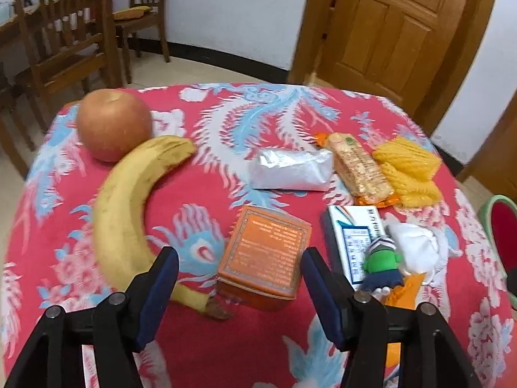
### Which way, left or right, should the white tissue wad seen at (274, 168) be dragged across the image to reach the yellow cloth seen at (409, 158)?
A: left
B: right
B

### In the wrist camera image, does the yellow cloth seen at (409, 158) need to be moved right or left to be at the orange box seen at (259, 271)?
A: right
B: left
B

### if the fingers only open to 8cm, is the white tissue wad too wide for them?
A: Yes
B: No
B

### Down or up: in the picture, where is the white tissue wad compared with the orange box seen at (259, 271)?
A: down
B: up
B

### Which vertical direction in the frame gets the orange box seen at (259, 271) over to the yellow cloth seen at (409, 158)?
A: up
B: down
A

